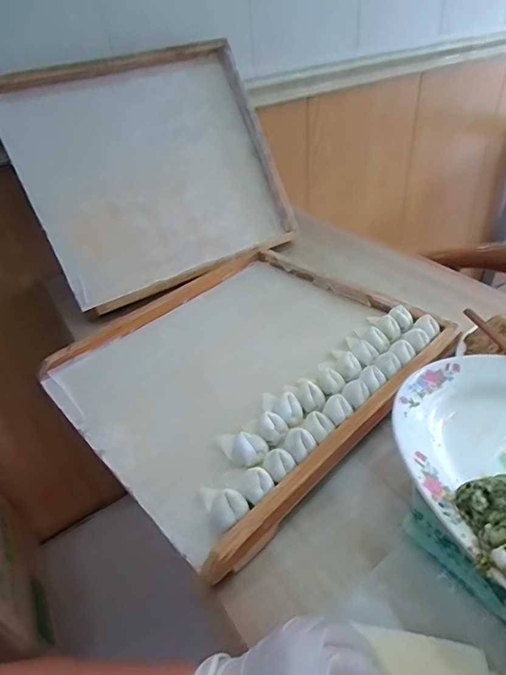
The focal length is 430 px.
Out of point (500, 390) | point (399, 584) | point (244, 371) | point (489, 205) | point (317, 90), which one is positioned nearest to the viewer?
point (399, 584)

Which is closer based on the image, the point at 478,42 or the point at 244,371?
the point at 244,371

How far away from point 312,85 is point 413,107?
393 mm

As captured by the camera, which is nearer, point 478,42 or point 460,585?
point 460,585

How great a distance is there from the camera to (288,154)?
44.20 inches

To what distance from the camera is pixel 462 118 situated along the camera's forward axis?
139.9 centimetres

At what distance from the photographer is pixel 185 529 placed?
0.425 metres

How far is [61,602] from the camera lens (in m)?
1.105

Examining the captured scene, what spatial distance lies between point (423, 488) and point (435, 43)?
1343mm

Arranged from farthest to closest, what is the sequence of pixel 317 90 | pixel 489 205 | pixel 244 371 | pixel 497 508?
pixel 489 205 → pixel 317 90 → pixel 244 371 → pixel 497 508

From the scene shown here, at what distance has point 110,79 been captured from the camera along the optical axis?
82.7cm

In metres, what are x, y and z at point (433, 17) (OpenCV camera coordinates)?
(0.493, -0.870, 1.182)

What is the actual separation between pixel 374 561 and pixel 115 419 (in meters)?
0.344

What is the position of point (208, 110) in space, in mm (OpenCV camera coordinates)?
(-88, -448, 856)

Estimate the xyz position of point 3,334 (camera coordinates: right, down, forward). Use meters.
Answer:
(-0.546, -0.006, 0.951)

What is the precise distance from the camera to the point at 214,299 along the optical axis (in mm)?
750

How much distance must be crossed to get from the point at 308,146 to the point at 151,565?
3.822 ft

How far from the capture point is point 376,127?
1240 mm

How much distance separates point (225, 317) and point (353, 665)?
0.495m

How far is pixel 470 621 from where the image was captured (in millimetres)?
352

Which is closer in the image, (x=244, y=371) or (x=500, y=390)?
(x=500, y=390)

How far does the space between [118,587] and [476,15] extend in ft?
6.069

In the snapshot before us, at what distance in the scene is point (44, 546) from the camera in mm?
1255
